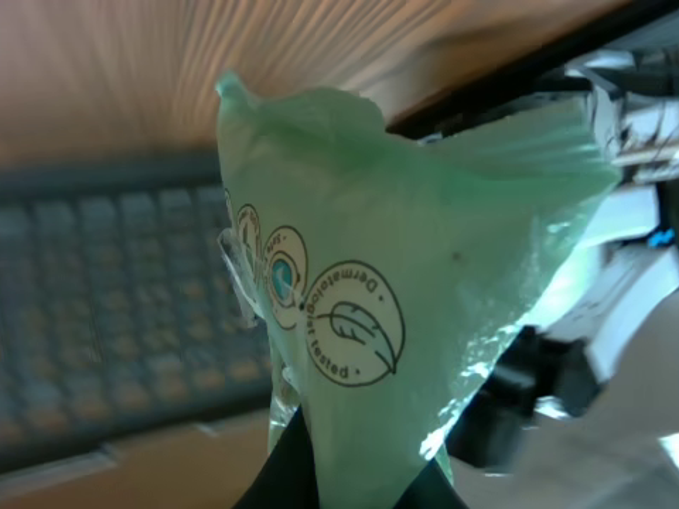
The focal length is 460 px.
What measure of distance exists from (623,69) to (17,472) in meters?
0.579

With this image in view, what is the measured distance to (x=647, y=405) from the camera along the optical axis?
300.5 centimetres

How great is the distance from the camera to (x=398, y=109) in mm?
432

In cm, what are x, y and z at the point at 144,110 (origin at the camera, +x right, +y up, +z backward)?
(-13.8, 10.2, -33.0)

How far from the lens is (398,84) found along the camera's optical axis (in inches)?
13.82

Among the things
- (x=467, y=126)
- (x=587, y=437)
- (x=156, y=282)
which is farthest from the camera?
(x=587, y=437)

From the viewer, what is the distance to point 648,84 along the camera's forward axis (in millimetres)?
313

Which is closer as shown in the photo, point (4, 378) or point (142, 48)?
point (142, 48)

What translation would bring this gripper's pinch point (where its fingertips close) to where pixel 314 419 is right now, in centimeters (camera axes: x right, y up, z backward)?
(-0.7, 1.0, 2.6)

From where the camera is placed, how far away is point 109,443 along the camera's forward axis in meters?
0.432

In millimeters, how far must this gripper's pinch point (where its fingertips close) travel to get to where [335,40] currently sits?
219

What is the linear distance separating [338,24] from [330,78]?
8.3 cm

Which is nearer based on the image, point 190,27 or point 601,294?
point 190,27

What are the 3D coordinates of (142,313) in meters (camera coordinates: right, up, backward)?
(-0.190, -0.057, -0.449)

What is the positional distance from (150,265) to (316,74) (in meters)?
0.262

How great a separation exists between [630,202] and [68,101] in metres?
0.510

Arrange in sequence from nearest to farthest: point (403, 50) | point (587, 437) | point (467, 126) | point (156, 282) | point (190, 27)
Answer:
point (190, 27) < point (403, 50) < point (467, 126) < point (156, 282) < point (587, 437)

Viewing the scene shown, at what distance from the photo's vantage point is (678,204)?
1.587 feet

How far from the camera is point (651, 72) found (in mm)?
311

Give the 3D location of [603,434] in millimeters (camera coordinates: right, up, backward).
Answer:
(1728, -1181, -2922)

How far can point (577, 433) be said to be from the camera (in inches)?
114.01

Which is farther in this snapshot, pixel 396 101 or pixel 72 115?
pixel 396 101

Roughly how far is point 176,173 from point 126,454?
10.81 inches

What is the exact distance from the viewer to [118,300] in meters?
0.444

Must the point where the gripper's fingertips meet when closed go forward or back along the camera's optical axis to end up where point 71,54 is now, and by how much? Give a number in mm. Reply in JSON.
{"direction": "forward", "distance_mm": 130}

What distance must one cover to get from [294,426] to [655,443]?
357.9 centimetres

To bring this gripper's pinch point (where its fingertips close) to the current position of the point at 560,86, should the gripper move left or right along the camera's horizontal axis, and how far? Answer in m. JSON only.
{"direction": "right", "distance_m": 0.152}
